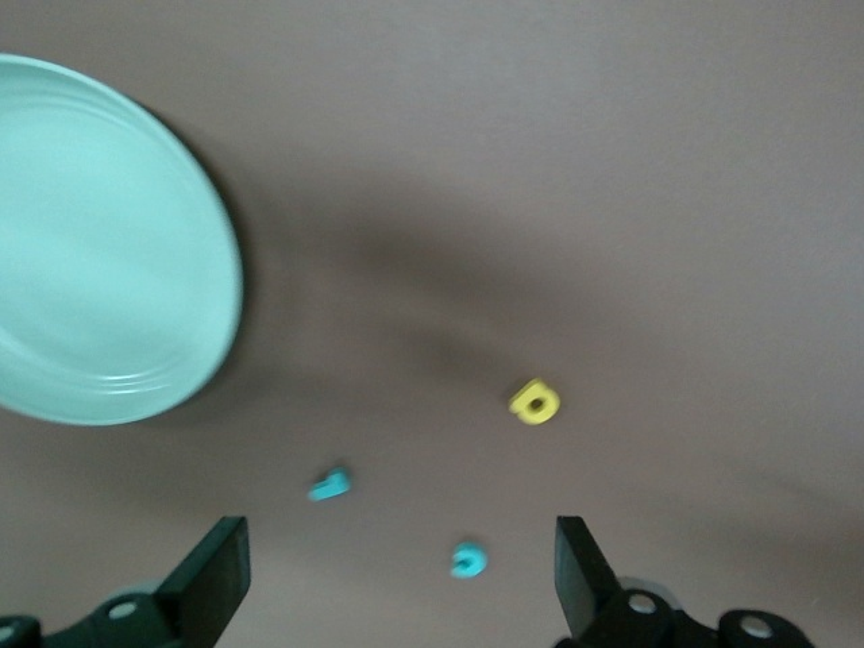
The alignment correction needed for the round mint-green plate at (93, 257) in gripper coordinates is 18.7 cm to the left and 9.2 cm up.
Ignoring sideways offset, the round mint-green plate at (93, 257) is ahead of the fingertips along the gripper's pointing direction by 14.3 cm.
